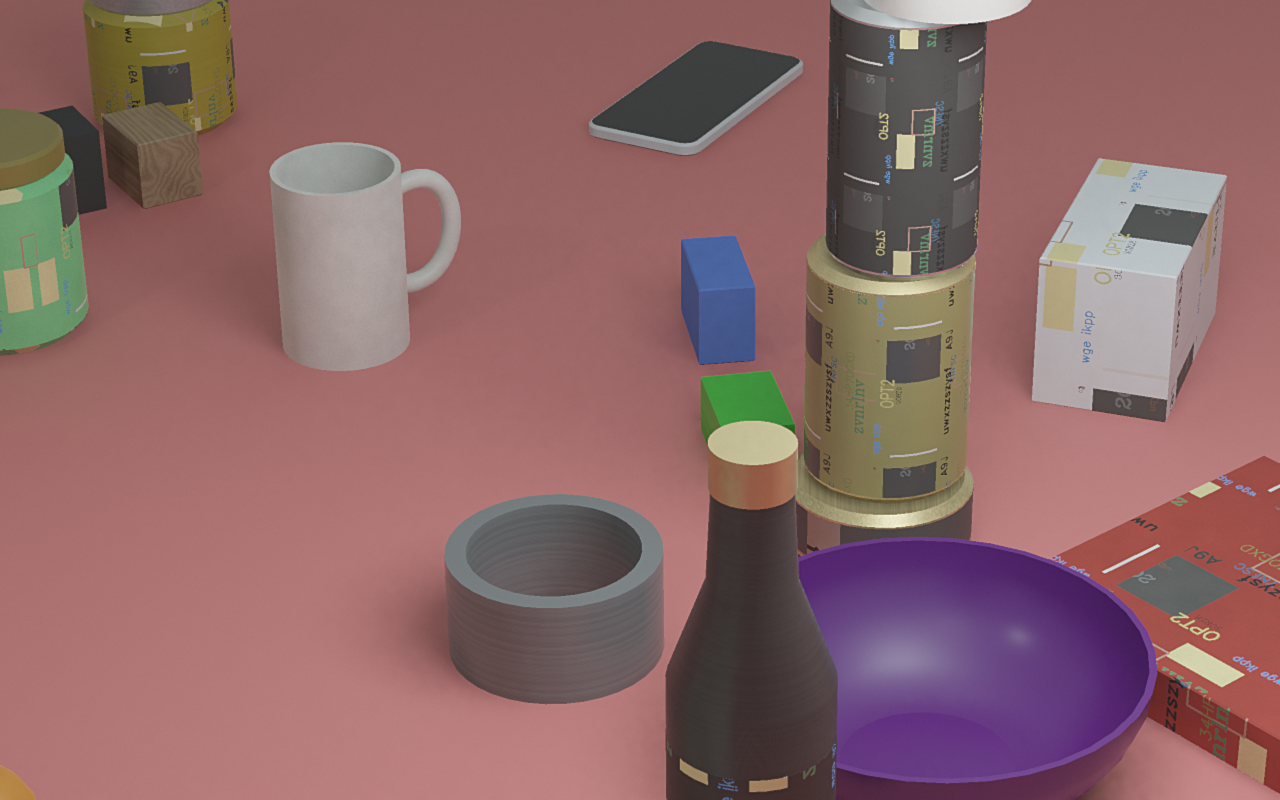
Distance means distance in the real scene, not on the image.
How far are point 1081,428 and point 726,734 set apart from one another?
505mm

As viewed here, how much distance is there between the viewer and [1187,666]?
1267 millimetres

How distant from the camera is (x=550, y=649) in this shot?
4.207ft

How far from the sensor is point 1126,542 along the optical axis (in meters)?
1.354

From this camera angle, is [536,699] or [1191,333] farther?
[1191,333]

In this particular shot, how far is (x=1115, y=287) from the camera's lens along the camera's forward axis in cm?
147.9

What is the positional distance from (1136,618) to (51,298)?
0.619m

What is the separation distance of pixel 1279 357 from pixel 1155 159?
0.249 meters

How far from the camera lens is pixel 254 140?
182.1 cm

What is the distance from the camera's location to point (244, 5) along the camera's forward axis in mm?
2016

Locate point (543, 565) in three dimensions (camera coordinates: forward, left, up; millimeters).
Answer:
(1361, 43, -74)

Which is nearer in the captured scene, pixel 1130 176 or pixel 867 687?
pixel 867 687

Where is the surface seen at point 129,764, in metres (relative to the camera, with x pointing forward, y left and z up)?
(1.261, 0.210, -0.150)

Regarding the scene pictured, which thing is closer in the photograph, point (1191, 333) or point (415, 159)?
point (1191, 333)

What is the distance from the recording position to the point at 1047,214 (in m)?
1.717

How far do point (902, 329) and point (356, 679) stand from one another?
0.279 metres

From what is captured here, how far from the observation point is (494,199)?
1.744 metres
